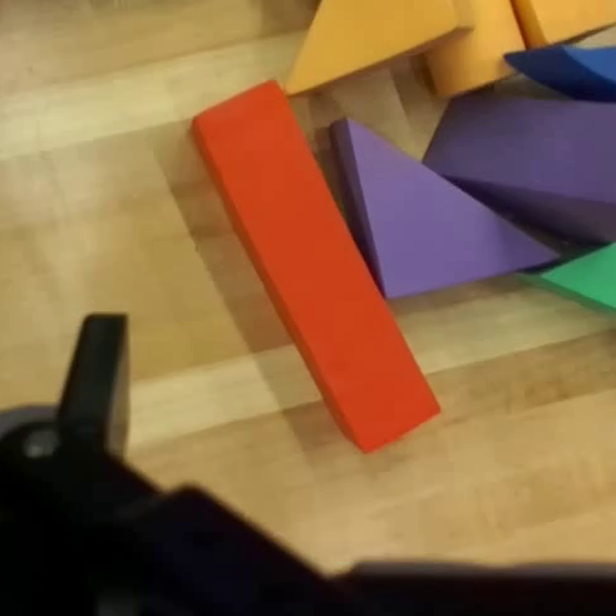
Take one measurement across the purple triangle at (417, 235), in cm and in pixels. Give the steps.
Physical size ≈ 5.1 cm
Edges: (382, 291), (451, 183)
Size in pixels = √((451 - 382)² + (291 - 183)²) = 128 px
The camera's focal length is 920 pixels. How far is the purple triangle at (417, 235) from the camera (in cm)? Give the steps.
Distance = focal length · physical size / size in pixels = 920 · 5.1 / 128 = 36.7 cm
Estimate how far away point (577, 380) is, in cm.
40.8
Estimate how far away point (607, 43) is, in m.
0.41
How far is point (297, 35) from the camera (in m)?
0.40
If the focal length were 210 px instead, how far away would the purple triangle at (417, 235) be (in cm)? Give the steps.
Distance = focal length · physical size / size in pixels = 210 · 5.1 / 128 = 8.4 cm
